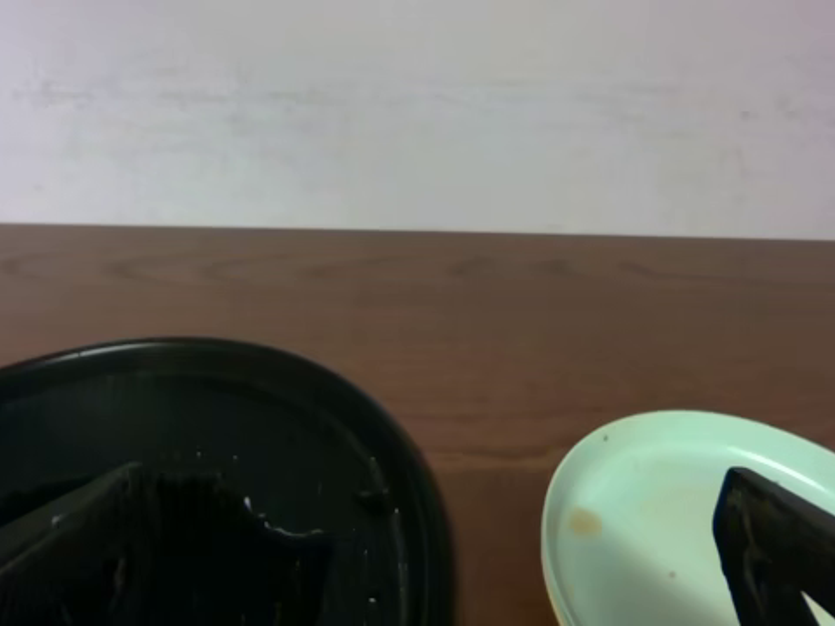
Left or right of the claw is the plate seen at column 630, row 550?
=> right
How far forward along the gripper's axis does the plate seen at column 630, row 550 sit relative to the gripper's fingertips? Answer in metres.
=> 0.123
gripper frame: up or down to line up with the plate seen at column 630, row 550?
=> down
